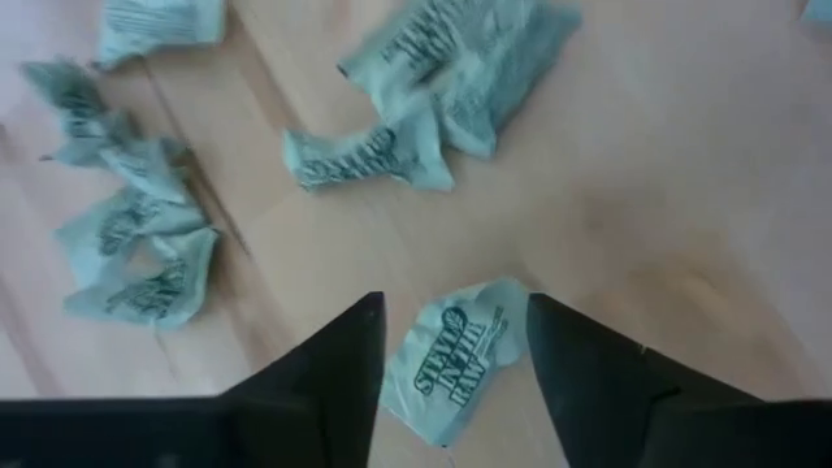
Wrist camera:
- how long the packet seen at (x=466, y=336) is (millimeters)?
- 58 mm.
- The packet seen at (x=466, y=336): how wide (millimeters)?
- 29 mm.
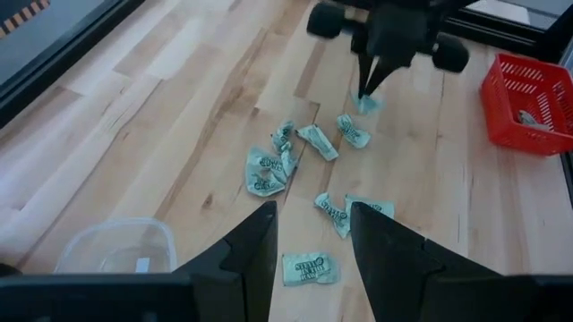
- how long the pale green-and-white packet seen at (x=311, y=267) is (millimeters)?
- 59 mm.
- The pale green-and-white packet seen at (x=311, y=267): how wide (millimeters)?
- 29 mm.
